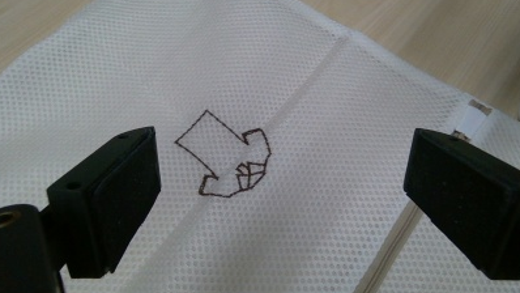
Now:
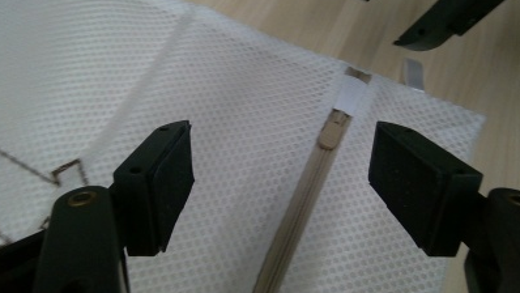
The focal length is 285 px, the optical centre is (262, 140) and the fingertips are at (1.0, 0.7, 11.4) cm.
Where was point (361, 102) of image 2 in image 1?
[479, 129]
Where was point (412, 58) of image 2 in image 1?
out of view
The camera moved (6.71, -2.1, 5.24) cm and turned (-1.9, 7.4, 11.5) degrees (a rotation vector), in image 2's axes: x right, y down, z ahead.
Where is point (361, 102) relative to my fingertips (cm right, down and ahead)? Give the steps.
Same point in image 1: (479, 129)
Lens distortion: small
Without the rotation = (479, 129) rotated by (1.9, -7.4, -11.5) degrees = (420, 85)
Shift in x = 420 - 361 = 59 px
Pixels from centre = 420 - 262 = 158 px
Depth = (focal length * move right - pixels from centre * move ahead) / shift = (285 * 6.71 - 158 * 5.24) / 59 = (1912.35 - 827.92) / 59 = 1084.43 / 59 = 18.4 cm
Right of the camera = (x - centre x) * depth / focal length = (361 - 262) * 18.4 / 285 = 6.4 cm
Down from the camera = (y - centre y) * depth / focal length = (102 - 140) * 18.4 / 285 = -2.5 cm
Offset = (right, down, depth) - fingertips = (6.4, -2.5, 18.4) - (1.0, 0.7, 11.4) = (5.4, -3.2, 7.0) cm
Between the fingers? no
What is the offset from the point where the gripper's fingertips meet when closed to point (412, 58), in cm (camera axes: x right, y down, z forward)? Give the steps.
Same point in image 1: out of view, so can't triangulate
Estimated depth: about 19.1 cm
Right of the camera = (x - centre x) * depth / focal length = (412 - 262) * 19.1 / 285 = 10.1 cm
Down from the camera = (y - centre y) * depth / focal length = (58 - 140) * 19.1 / 285 = -5.5 cm
Offset = (right, down, depth) - fingertips = (10.1, -5.5, 19.1) - (1.0, 0.7, 11.4) = (9.1, -6.2, 7.7) cm
Between the fingers? no
